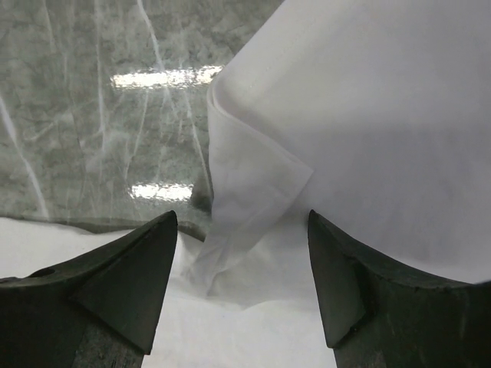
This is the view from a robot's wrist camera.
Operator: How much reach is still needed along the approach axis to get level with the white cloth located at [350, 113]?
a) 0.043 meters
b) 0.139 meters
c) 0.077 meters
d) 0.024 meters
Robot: d) 0.024 meters
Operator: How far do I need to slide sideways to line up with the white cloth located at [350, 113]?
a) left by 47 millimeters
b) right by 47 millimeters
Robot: b) right by 47 millimeters
